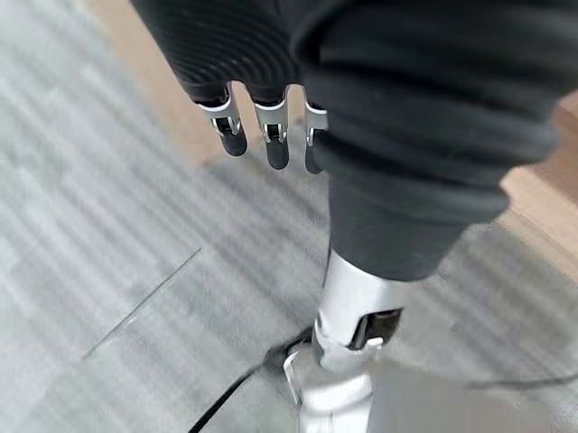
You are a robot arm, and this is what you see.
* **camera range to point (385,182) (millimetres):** 61
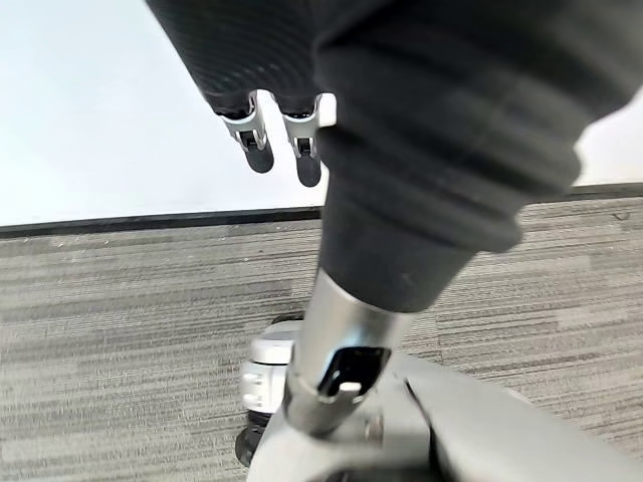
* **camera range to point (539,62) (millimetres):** 42
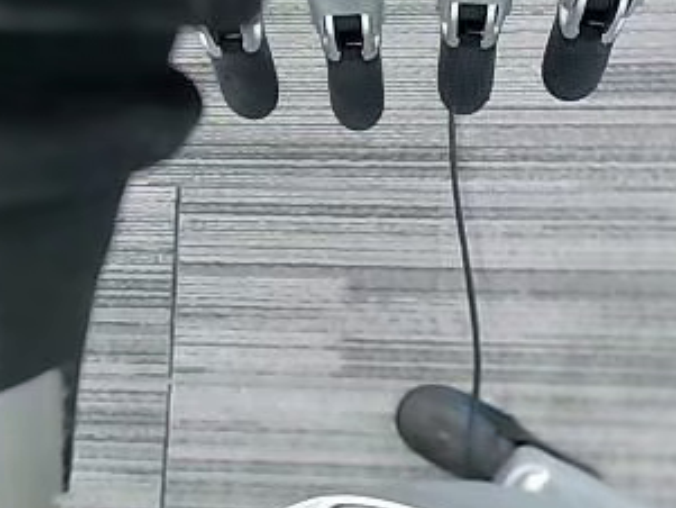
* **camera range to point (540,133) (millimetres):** 559
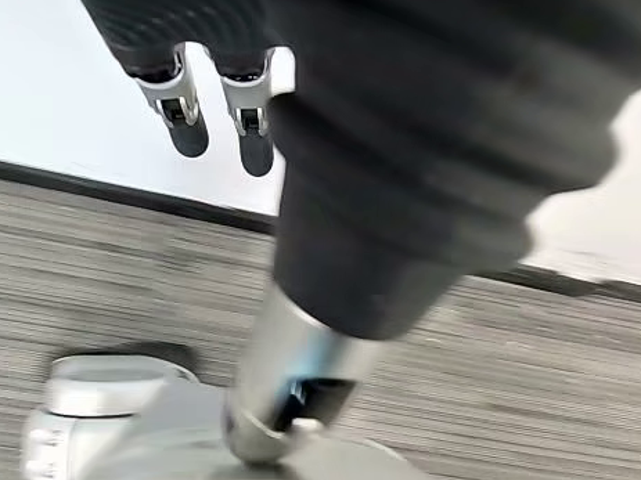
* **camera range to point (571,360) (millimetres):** 619
